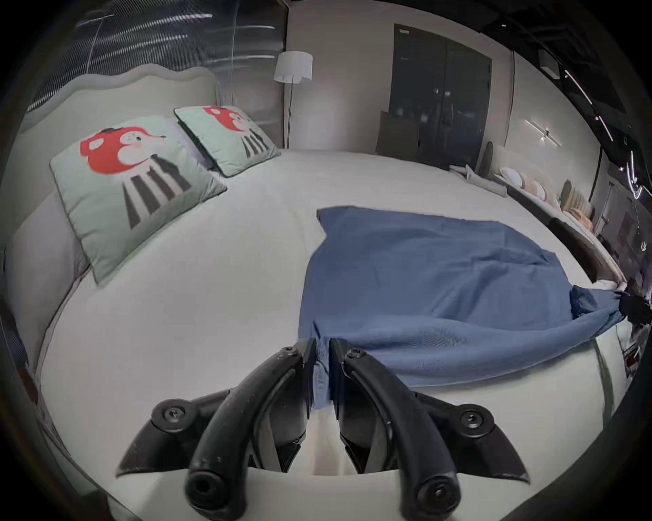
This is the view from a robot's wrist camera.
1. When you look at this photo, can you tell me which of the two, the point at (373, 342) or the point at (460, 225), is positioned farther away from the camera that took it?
point at (460, 225)
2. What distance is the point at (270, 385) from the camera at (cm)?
6.4
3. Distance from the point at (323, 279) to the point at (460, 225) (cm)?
34.6
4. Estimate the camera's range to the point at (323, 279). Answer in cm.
23.4
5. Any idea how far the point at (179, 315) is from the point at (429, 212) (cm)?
51.3
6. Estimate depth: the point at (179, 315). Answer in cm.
18.1
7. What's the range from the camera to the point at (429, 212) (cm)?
41.1
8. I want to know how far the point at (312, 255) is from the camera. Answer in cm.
27.1
